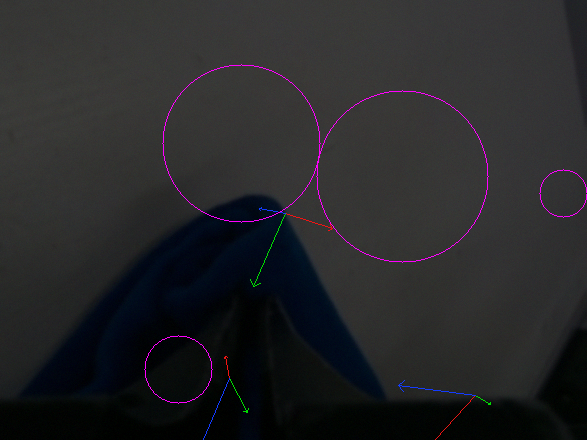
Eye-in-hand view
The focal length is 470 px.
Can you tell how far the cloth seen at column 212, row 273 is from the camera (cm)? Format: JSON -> {"result_cm": 14.1}
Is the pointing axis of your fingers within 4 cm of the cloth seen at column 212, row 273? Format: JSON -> {"result": true}
